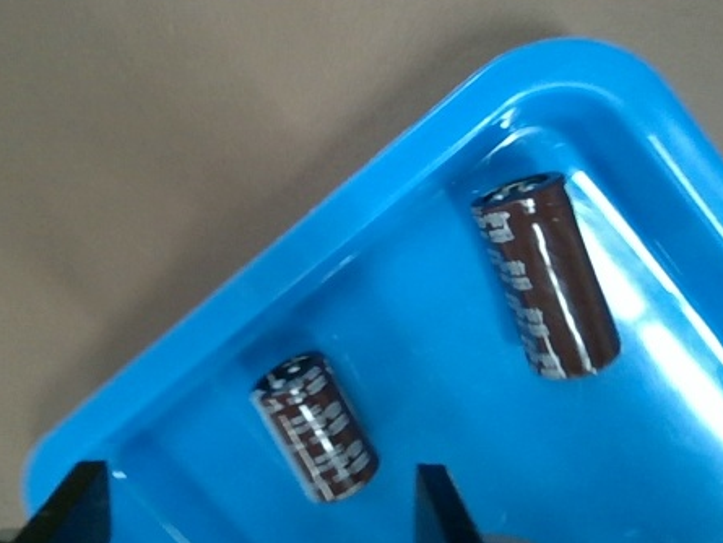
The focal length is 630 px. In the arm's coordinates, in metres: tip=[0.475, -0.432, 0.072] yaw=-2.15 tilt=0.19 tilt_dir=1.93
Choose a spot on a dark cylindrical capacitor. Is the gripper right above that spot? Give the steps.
Dark cylindrical capacitor: pixel (525, 220)
Where the gripper would land: (287, 414)
Gap right in the picture ≈ 0.074 m
Gap up in the picture ≈ 0.066 m
Picture right, in the arm's axes = (cos(yaw), sin(yaw)) = (cos(-2.15), sin(-2.15)) = (-0.547, -0.837)
Picture up, in the arm's axes = (-sin(yaw), cos(yaw)) = (0.837, -0.547)
Move = gap right × picture right + gap up × picture up = 0.074 × (-0.547, -0.837) + 0.066 × (0.837, -0.547) = (0.015, -0.098) m
Goal = tip + move = (0.475, -0.432) + (0.015, -0.098) = (0.490, -0.530) m
Length of the move = √(0.015² + (-0.098)²) = 0.099 m
Lined up (within 0.02 m)? 0.099 ≥ 0.02, so no
